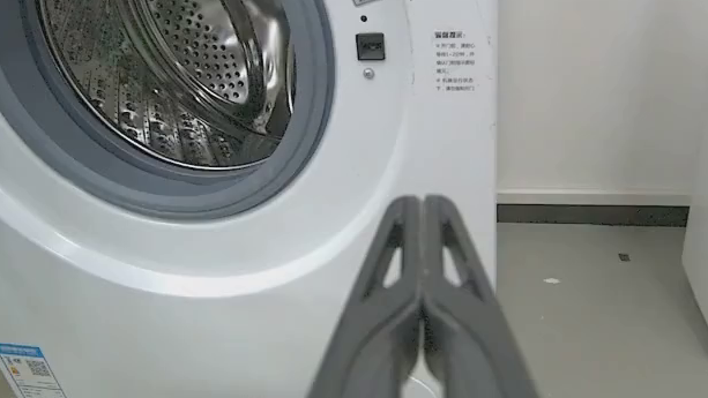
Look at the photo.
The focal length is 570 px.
Operator: Can you tell if the spot at (x=564, y=335) is more than 430 mm away from the camera?
[A] Yes [B] No
Robot: A
Operator: Let me know the depth of the spot at (x=304, y=88).
[A] 256 mm [B] 469 mm [C] 858 mm
Robot: B
Operator: Distance, the spot at (x=571, y=228) to the spot at (x=476, y=111)?
[A] 1345 mm [B] 335 mm [C] 672 mm [D] 168 mm
Robot: C
Operator: What's the depth to the spot at (x=554, y=273)?
[A] 575 mm [B] 911 mm
Robot: B
Operator: Guess how far the spot at (x=126, y=331) is from the lens.
[A] 454 mm [B] 648 mm
Robot: B
Operator: Which is nearer to us in this shot, the spot at (x=476, y=111) or the spot at (x=571, y=228)?
[A] the spot at (x=571, y=228) [B] the spot at (x=476, y=111)
Robot: B
Operator: If you stretched a string from the spot at (x=126, y=331) straight to the spot at (x=352, y=152), how long would it be?
[A] 939 mm [B] 344 mm [C] 568 mm
Robot: B
Operator: How far from the camera would you say the spot at (x=352, y=152) is?
[A] 914 mm [B] 493 mm
Robot: B
